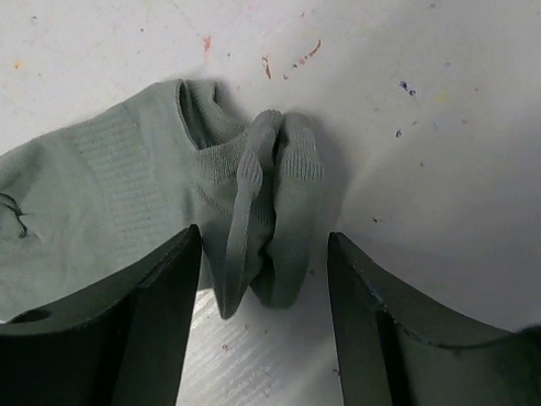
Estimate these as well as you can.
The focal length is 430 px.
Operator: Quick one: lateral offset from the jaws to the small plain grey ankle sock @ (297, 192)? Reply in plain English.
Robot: Estimate: 0.4 inches to the right.
